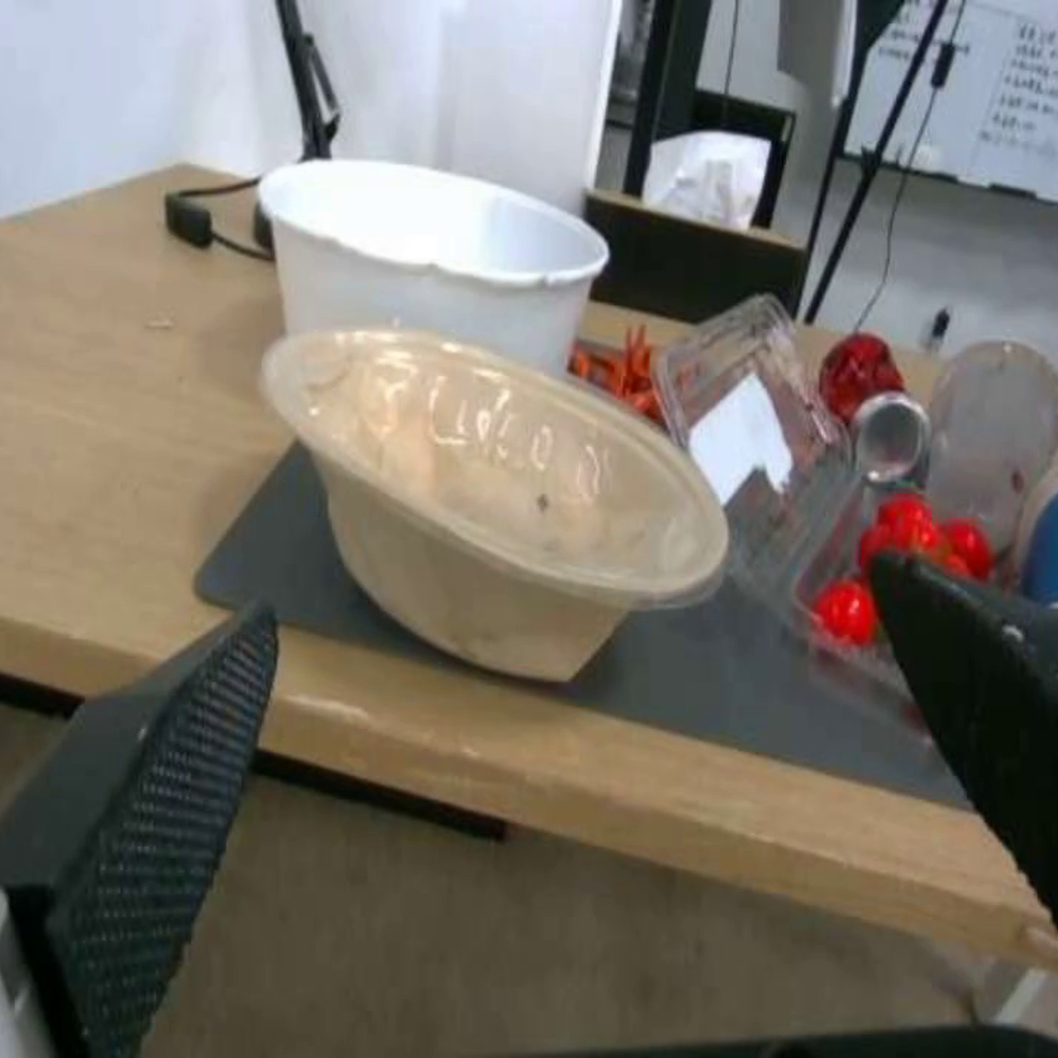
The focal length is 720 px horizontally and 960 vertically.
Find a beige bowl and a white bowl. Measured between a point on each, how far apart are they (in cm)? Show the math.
Beige bowl: at (510, 512), depth ≈ 33.0 cm
White bowl: at (354, 266), depth ≈ 36.1 cm
Offset in the image plane ≈ 12.3 cm
Depth offset = 36.1 − 33.0 = 3.1 cm
Straight-line distance = √(offset in the image plane² + depth offset²) = √(12.3² + 3.1²) = 12.7 cm
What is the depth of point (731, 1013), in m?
1.010
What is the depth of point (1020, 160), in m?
2.260
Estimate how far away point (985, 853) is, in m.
0.263
